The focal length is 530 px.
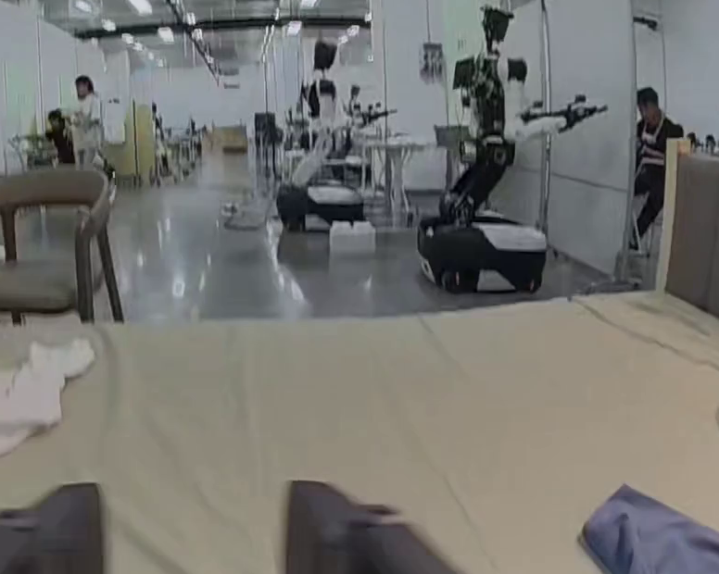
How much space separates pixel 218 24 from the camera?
6.749m

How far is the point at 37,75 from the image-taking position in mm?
6066

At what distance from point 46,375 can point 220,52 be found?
23.915 feet

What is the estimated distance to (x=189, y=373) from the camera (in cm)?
82.3

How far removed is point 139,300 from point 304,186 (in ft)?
6.366

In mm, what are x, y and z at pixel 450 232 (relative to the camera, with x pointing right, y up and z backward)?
(494, 280, -2815)

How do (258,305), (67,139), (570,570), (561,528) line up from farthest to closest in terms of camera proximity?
(67,139), (258,305), (561,528), (570,570)

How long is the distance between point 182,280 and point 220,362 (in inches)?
92.15

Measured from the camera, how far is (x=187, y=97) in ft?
22.544

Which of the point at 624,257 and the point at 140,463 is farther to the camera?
the point at 624,257

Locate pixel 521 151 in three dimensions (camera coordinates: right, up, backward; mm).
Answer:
(1298, 1010, -3969)

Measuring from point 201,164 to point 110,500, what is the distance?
22.975 feet

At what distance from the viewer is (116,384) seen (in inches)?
29.78

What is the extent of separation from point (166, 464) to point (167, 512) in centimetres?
8.9

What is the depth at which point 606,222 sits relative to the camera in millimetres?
3044

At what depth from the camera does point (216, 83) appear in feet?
22.783

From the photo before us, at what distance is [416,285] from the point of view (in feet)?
9.850

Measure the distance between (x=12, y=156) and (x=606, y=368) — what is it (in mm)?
7258

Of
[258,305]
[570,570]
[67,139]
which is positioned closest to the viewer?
[570,570]

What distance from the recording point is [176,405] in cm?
72.1

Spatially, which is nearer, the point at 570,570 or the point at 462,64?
the point at 570,570

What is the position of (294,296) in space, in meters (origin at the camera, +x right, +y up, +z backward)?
(-0.347, -0.052, -2.812)

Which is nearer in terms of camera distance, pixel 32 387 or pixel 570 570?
pixel 570 570
